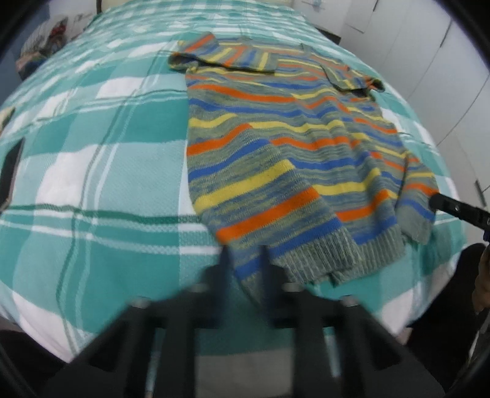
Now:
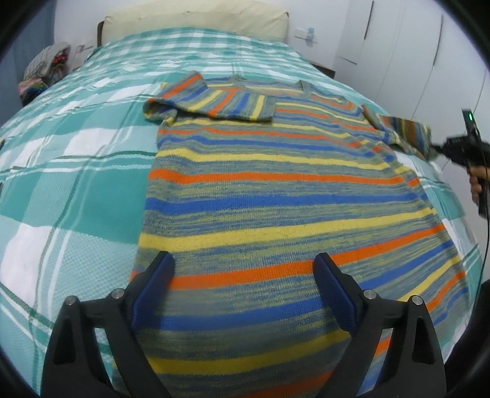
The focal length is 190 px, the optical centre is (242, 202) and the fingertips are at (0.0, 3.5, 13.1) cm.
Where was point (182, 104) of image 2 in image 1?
[202, 57]
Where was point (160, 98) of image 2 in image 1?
[183, 52]
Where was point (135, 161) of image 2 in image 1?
[170, 95]
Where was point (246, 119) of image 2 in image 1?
[254, 70]
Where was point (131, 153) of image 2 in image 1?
[165, 90]
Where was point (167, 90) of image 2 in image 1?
[186, 46]
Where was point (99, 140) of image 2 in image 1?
[129, 85]
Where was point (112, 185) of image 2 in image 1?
[152, 112]
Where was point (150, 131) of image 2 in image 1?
[176, 77]
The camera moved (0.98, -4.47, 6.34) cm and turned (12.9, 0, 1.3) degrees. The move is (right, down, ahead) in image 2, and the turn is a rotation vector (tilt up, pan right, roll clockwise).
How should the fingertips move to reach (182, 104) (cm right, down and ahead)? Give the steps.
Same point in image 1: (202, 57)
Lens distortion: too large to triangulate
Depth by eye ≈ 21.9 cm
Right of the camera ≈ -8.1 cm
Down from the camera ≈ -13.0 cm
From the fingertips = (right, down, depth) - fingertips = (-8.1, -13.0, 21.9) - (0.0, 3.5, 13.1) = (-8.1, -16.5, 8.8) cm
Between the fingers? no
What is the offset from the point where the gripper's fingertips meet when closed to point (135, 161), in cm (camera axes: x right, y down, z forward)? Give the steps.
Same point in image 1: (170, 95)
Lens distortion: noticeable, but triangulation still works here
Corrected for the turn = (170, 95) rotated by (-12.9, 0, -1.3) degrees = (175, 147)
Shift in x = 175 - 135 = 40 px
Pixels from centre = 175 - 242 = -67 px
Depth = (focal length · move right - pixels from centre · move ahead) / shift = (190 · 0.98 - (-67) · 6.34) / 40 = (186.2 - (-424.78)) / 40 = 610.98 / 40 = 15.3 cm
Right of the camera ≈ -9.9 cm
Down from the camera ≈ -3.8 cm
From the fingertips = (right, down, depth) - fingertips = (-9.9, -3.8, 15.3) - (0.0, 3.5, 13.1) = (-9.9, -7.3, 2.2) cm
Between the fingers? no
